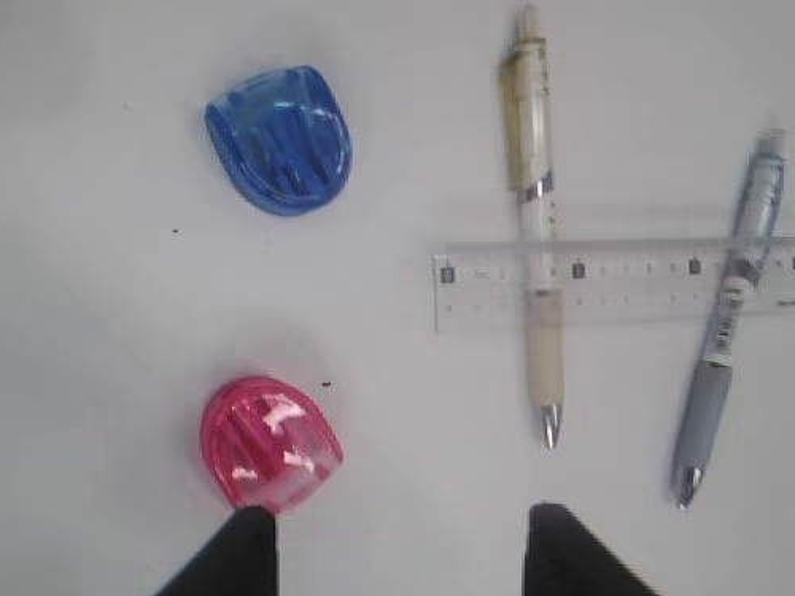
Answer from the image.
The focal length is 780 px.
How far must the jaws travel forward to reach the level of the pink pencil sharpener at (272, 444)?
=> about 102 mm
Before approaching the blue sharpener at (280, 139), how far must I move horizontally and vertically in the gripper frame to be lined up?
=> left 34 mm / up 50 mm
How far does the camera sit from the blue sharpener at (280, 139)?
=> about 223 mm
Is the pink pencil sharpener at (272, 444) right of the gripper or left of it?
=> left
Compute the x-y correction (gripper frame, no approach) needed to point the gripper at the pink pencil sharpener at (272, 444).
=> left 37 mm / down 33 mm
